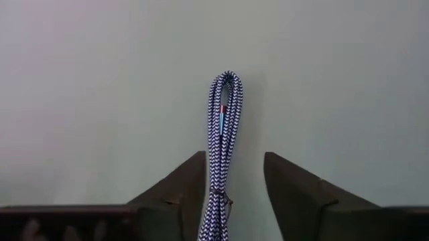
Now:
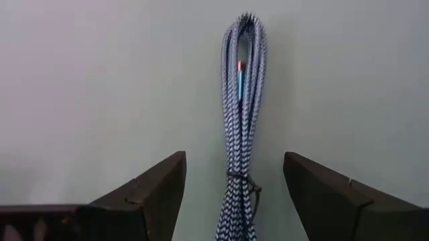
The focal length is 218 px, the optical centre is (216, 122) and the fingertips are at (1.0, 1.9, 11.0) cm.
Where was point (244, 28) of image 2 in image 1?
[227, 80]
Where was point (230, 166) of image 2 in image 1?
[212, 182]
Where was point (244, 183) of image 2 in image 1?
[221, 197]
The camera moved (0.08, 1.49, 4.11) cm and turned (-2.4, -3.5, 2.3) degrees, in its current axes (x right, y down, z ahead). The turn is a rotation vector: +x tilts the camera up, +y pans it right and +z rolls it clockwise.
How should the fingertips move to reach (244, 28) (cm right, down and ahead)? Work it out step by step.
Same point in image 1: (227, 80)
Lens distortion: small
With the camera's turn undone = (227, 80) rotated by (2.4, 3.5, -2.3) degrees = (239, 70)
Disparity in y = 70 - 28 = 42 px
Pixels from centre = 70 - 122 = -52 px
Depth = (focal length · move down - pixels from centre · move ahead) / disparity = (218 · 1.49 - (-52) · 4.11) / 42 = (324.82 - (-213.72)) / 42 = 538.54 / 42 = 12.8 cm
Right of the camera = (x - centre x) · depth / focal length = (244 - 216) · 12.8 / 218 = 1.6 cm
Down from the camera = (y - centre y) · depth / focal length = (28 - 122) · 12.8 / 218 = -5.5 cm
From the fingertips = (right, down, depth) - fingertips = (1.6, -5.5, 12.8) - (1.0, 1.9, 11.0) = (0.6, -7.4, 1.8) cm
Would the fingertips close on that exact spot? no
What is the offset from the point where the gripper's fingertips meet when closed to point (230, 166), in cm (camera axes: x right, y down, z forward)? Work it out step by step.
Same point in image 1: (212, 182)
Lens distortion: small
With the camera's turn undone = (212, 182) rotated by (2.4, 3.5, -2.3) degrees = (228, 172)
Disparity in y = 172 - 166 = 6 px, too small to triangulate
Depth ≈ 11.0 cm
Right of the camera = (x - centre x) · depth / focal length = (230 - 216) · 11.0 / 218 = 0.7 cm
Down from the camera = (y - centre y) · depth / focal length = (166 - 122) · 11.0 / 218 = 2.2 cm
From the fingertips = (right, down, depth) - fingertips = (0.7, 2.2, 11.0) - (1.0, 1.9, 11.0) = (-0.3, 0.3, 0.0) cm
Would the fingertips close on that exact spot? yes
